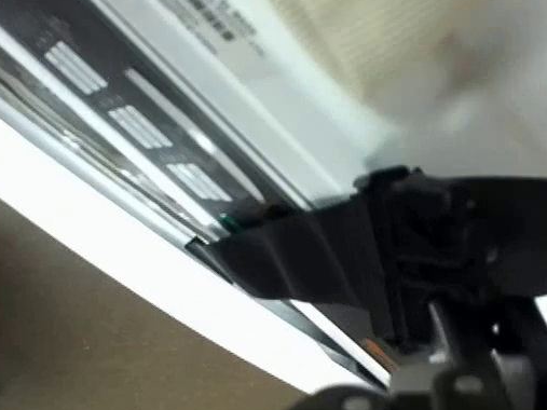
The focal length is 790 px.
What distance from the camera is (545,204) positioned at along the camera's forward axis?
0.163 m

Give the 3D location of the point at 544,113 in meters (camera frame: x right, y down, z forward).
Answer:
(0.077, -0.026, 0.221)

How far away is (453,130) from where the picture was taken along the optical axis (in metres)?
0.211

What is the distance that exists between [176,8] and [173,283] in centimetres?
34.5

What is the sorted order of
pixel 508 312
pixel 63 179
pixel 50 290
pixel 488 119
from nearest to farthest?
pixel 508 312, pixel 488 119, pixel 63 179, pixel 50 290

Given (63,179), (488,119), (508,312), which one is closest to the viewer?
(508,312)

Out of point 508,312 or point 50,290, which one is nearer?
point 508,312

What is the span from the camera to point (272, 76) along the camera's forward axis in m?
0.202

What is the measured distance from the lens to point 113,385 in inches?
54.08

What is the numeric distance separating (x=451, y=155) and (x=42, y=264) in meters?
1.167

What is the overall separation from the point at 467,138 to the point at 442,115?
0.011 meters

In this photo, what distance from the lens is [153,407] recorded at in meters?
1.403

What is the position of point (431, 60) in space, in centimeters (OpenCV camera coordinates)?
(3.8, -3.4, 18.8)

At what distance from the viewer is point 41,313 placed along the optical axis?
4.311 ft

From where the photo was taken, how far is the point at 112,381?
4.495 ft

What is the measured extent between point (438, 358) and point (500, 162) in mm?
88

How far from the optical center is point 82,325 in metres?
1.335

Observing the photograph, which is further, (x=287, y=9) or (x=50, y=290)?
(x=50, y=290)

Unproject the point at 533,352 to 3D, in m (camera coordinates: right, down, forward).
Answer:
(0.047, 0.027, 0.138)

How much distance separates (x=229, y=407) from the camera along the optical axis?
144.5 centimetres

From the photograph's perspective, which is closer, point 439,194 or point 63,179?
point 439,194

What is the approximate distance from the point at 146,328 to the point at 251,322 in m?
0.857
